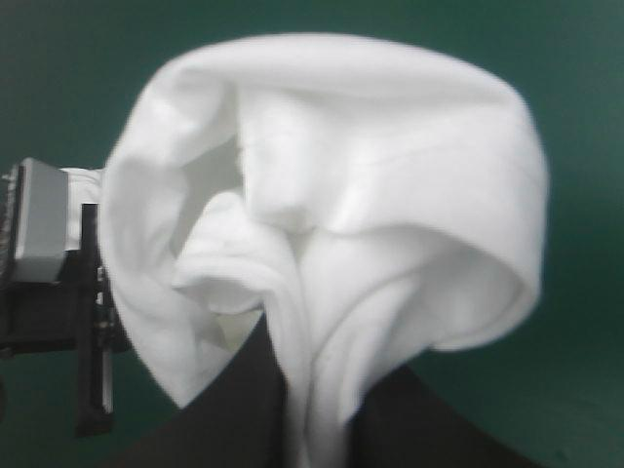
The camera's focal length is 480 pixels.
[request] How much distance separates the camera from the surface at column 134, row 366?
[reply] 41.5 cm
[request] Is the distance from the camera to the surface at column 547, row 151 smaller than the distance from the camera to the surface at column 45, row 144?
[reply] yep
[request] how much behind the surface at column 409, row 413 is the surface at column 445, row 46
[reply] 18.6 cm
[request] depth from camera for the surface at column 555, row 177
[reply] 22.2 cm
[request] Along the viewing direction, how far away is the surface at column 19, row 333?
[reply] 20.5 cm
